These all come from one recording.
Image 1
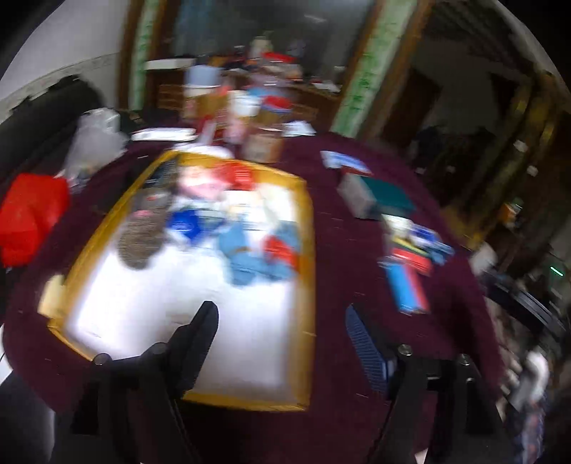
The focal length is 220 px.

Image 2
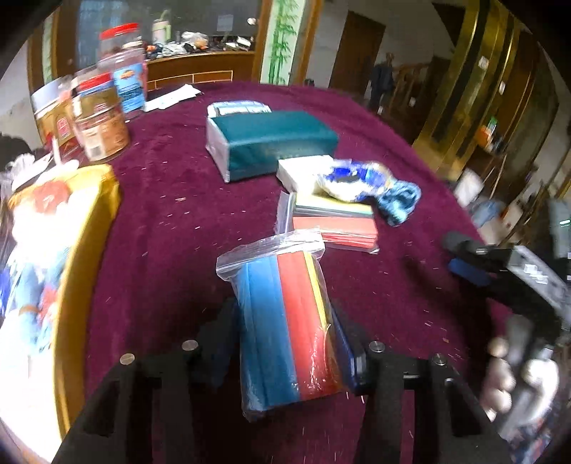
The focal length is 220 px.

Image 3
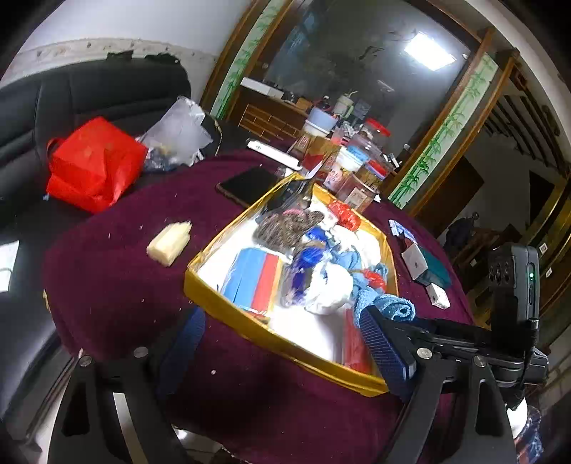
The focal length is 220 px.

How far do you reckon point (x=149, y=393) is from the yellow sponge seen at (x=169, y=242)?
159 mm.
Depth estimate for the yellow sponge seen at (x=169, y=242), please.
184 mm.
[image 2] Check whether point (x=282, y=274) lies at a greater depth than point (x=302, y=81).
No.
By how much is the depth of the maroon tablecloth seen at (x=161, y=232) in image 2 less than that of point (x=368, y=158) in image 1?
483 mm.
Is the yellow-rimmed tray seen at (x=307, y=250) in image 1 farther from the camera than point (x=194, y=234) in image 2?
Yes.
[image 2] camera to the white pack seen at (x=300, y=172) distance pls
226 mm.
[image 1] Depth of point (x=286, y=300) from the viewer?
238 mm.
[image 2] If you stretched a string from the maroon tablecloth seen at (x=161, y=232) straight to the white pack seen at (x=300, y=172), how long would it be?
154 mm.
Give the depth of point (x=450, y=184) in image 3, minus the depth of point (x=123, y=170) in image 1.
3361 mm.
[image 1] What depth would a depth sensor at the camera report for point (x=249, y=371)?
176 mm.
